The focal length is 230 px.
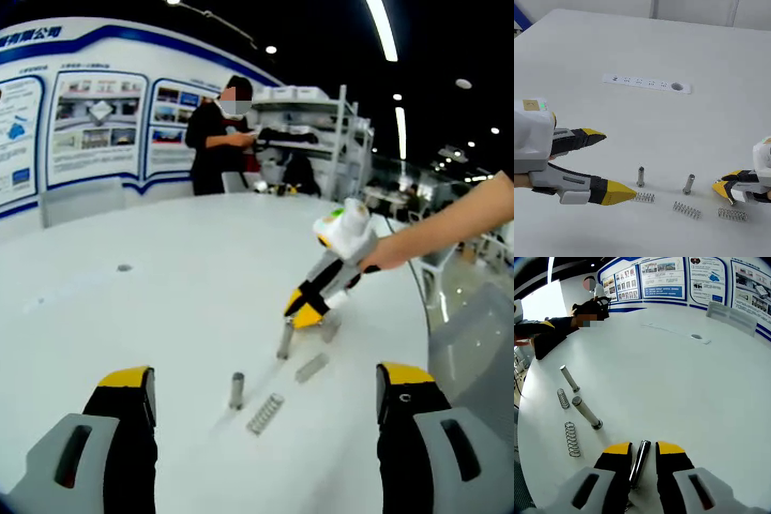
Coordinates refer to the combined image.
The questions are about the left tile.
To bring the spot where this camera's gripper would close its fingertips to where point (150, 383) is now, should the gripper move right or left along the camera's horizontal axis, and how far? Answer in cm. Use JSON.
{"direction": "left", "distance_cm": 5.6}

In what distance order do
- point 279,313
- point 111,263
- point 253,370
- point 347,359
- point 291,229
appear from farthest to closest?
point 291,229 > point 111,263 > point 279,313 > point 347,359 > point 253,370

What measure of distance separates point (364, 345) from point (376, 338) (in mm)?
34

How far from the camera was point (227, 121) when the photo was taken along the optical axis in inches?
56.79

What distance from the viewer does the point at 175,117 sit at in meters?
1.99

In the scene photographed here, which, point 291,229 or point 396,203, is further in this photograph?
point 396,203

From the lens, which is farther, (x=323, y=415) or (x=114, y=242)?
(x=114, y=242)

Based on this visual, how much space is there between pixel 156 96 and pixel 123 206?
1633 millimetres

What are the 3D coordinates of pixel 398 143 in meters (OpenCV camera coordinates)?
(3.238, -2.654, 3.996)

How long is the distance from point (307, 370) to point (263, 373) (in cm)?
5.6

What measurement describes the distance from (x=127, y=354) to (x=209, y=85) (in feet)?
9.51

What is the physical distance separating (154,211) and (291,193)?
1113 millimetres

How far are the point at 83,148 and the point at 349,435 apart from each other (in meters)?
2.29

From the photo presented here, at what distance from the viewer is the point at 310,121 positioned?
10.488 ft

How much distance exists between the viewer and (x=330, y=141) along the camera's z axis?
90.13 inches

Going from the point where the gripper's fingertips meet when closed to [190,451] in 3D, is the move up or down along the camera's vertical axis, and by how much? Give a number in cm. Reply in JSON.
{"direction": "down", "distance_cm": 12.5}

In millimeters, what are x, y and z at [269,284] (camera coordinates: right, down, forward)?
(25, 56, 461)

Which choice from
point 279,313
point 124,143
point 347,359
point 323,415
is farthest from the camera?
point 124,143

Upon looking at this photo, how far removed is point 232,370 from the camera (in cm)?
25.7

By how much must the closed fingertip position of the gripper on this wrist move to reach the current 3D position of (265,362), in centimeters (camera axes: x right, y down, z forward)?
(0.4, 7.7, 16.2)

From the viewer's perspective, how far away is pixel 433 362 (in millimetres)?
273

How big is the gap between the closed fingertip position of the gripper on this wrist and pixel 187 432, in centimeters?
15.0

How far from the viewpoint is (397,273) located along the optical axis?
1.889 feet

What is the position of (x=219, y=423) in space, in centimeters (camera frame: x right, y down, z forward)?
(-4.1, 17.3, 18.8)

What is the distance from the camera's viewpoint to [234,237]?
0.69 metres

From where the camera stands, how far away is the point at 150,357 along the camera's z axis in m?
0.25

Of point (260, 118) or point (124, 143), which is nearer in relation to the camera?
point (124, 143)
